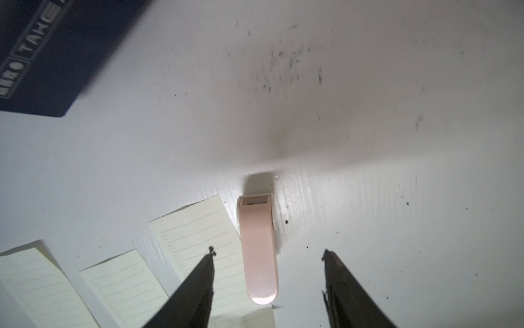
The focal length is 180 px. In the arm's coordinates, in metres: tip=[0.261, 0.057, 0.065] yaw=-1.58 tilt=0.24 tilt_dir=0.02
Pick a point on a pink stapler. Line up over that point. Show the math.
Pink stapler: at (258, 249)
Spot straight below the gripper: (267, 230)
Error right in the picture ≈ -0.006 m
Error up in the picture ≈ -0.014 m
Picture right, in the arm's axes = (cos(yaw), sin(yaw)) = (cos(-1.58), sin(-1.58)) = (-0.009, -1.000)
Picture up, in the arm's axes = (-sin(yaw), cos(yaw)) = (1.000, -0.009)
Move = error right * picture right + error up * picture up = -0.006 * (-0.009, -1.000) + (-0.014) * (1.000, -0.009) = (-0.014, 0.006) m
New position = tip + move = (0.261, 0.057) + (-0.014, 0.006) = (0.247, 0.063) m
Distance to move = sqrt((-0.014)^2 + 0.006^2) = 0.015 m
Lined up before moving (within 0.02 m)? 0.015 < 0.02, so yes
